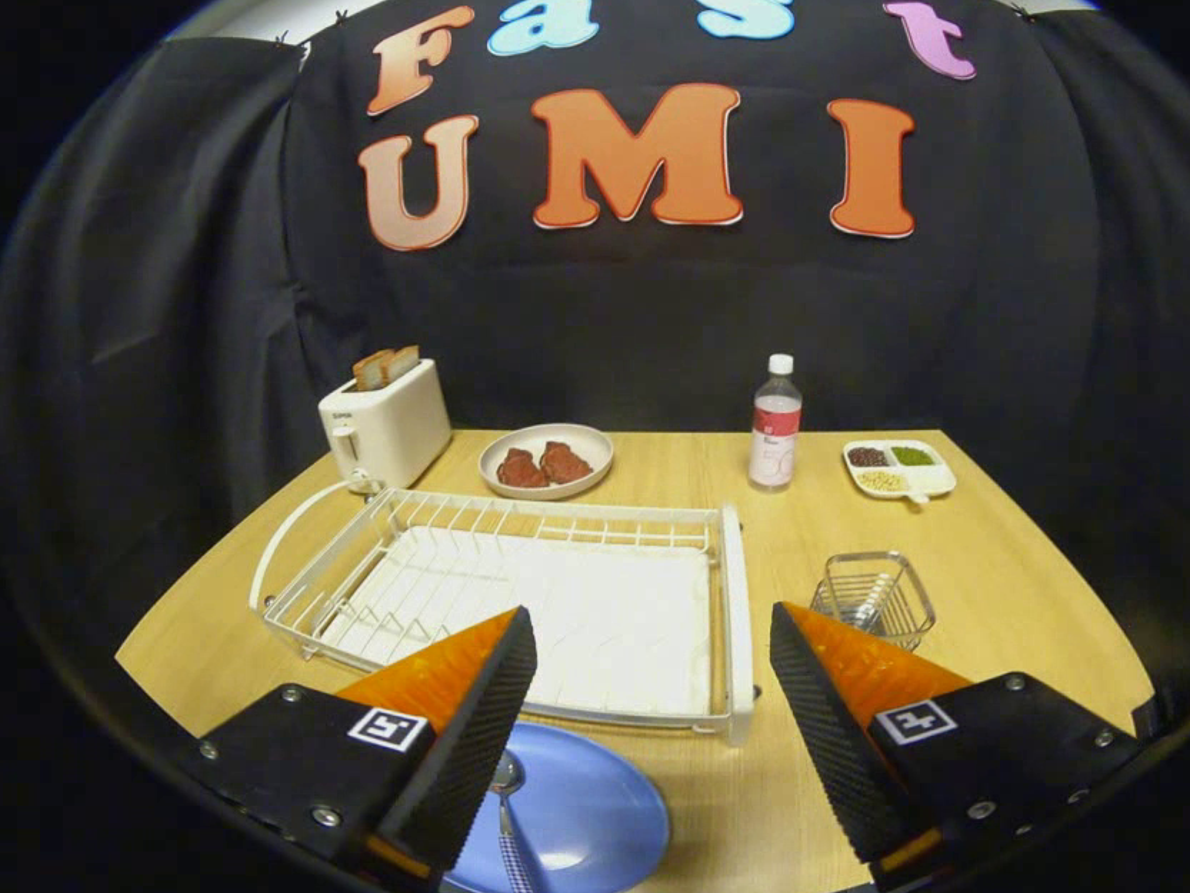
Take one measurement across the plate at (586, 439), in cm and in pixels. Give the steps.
Physical size: about 19.2 cm
Opposite edges: (479, 462), (612, 462)
Apparent size = 612 - 479 = 133 px
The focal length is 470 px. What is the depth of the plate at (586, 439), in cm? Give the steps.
Distance from the camera = focal length * physical size / apparent size = 470 * 19.2 / 133 = 67.8 cm
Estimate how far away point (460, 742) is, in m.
0.070
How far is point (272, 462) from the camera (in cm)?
72.8
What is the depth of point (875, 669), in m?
0.093
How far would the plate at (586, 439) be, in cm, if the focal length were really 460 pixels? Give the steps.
Distance from the camera = focal length * physical size / apparent size = 460 * 19.2 / 133 = 66.4 cm
